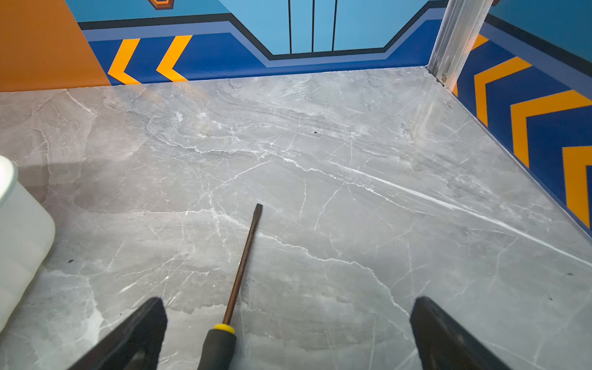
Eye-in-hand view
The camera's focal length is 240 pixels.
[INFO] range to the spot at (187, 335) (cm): 16.4
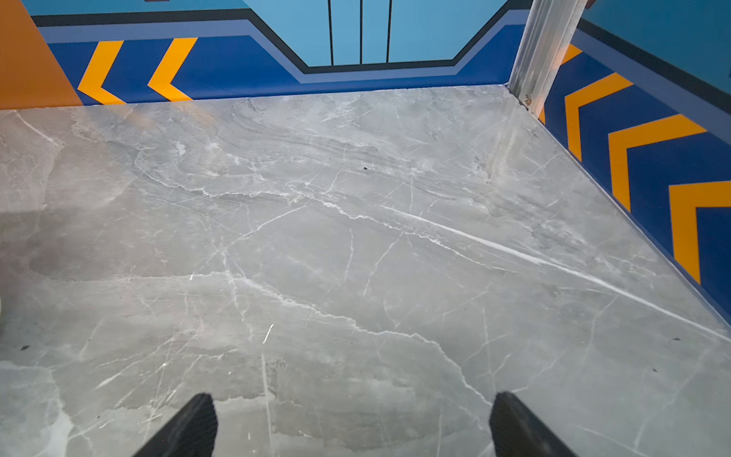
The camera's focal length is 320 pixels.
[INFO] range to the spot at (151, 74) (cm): 38.7
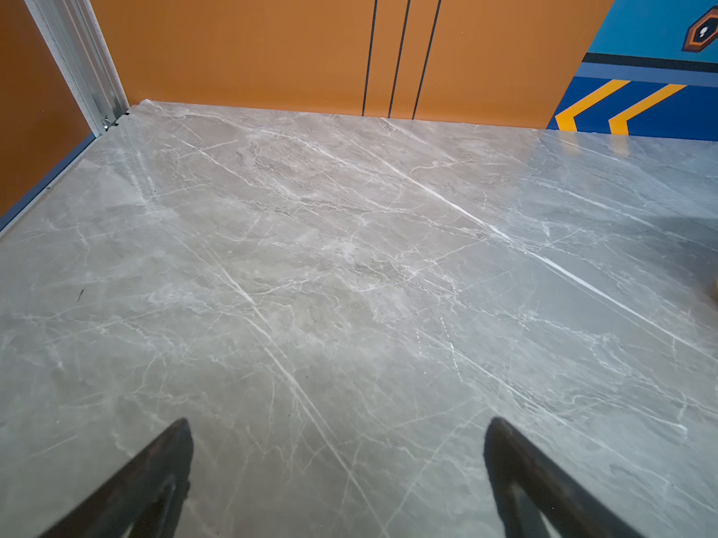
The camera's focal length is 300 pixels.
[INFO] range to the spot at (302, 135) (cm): 34.9
